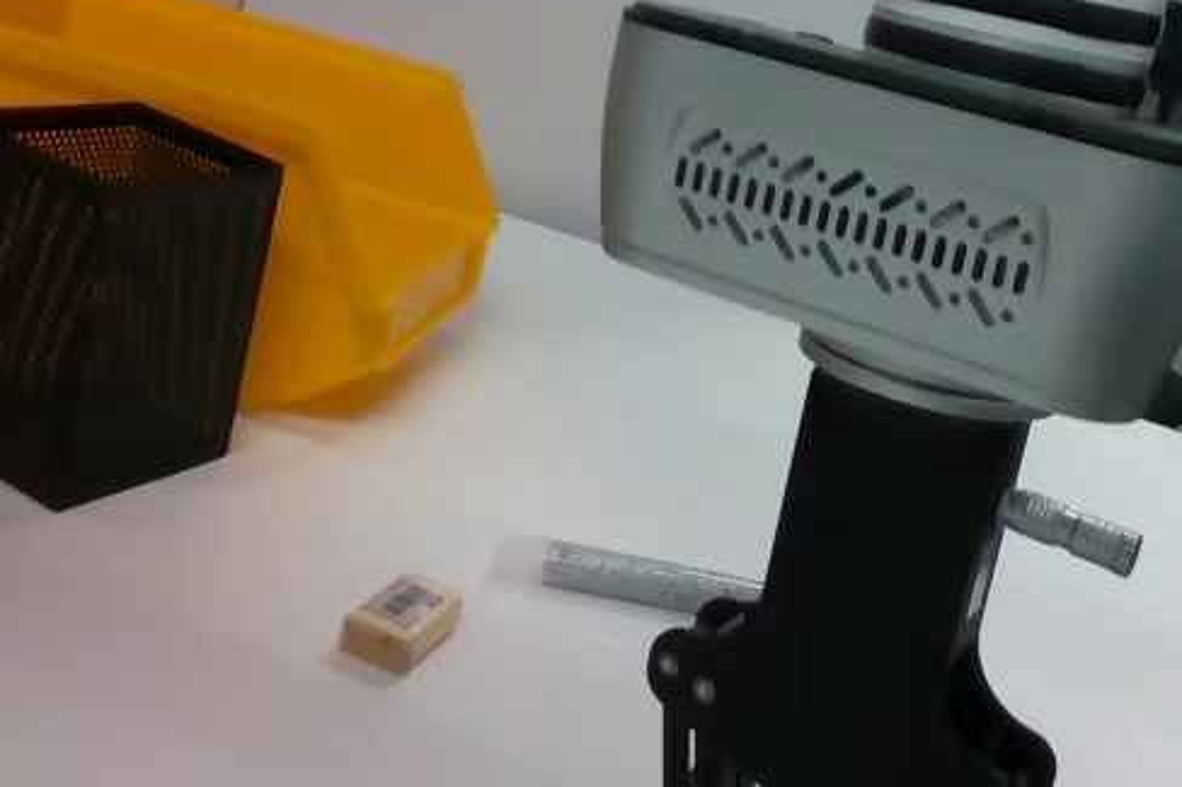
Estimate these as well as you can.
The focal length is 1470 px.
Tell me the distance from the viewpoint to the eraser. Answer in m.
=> ~0.435 m.
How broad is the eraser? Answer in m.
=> ~0.032 m.
